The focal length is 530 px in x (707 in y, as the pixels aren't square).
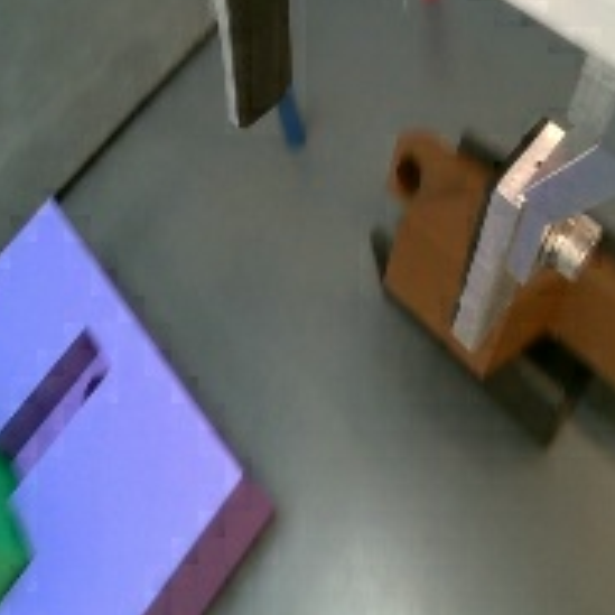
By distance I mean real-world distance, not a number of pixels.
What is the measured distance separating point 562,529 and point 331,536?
119 millimetres

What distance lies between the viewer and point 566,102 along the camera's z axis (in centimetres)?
35.4

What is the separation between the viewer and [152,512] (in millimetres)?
264

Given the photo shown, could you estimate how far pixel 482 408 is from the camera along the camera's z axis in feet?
0.959

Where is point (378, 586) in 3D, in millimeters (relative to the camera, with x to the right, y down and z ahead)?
(37, 109, 273)

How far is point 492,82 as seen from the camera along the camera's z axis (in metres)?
0.379

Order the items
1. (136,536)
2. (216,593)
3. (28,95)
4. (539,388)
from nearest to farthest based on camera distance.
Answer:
(539,388) → (136,536) → (216,593) → (28,95)

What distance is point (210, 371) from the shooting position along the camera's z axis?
35.3 centimetres

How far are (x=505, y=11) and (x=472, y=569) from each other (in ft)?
1.033

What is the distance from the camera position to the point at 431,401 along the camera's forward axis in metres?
0.302

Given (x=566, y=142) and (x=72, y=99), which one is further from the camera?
(x=72, y=99)

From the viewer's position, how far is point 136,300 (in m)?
0.395

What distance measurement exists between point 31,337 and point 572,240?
0.322 m

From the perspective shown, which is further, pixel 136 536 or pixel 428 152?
pixel 428 152

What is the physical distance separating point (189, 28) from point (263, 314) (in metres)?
0.244

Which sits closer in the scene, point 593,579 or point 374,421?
point 593,579

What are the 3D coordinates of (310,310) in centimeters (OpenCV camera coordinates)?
(0.2, 0.2, 34.8)

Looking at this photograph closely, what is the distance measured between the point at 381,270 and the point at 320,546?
0.403ft

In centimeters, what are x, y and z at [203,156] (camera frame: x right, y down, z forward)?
(-8.5, -9.3, 43.5)

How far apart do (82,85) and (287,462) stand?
315 millimetres

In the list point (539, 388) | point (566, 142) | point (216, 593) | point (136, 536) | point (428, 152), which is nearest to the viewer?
point (566, 142)

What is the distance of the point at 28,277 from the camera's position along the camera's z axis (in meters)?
0.355

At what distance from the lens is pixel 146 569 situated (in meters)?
0.254
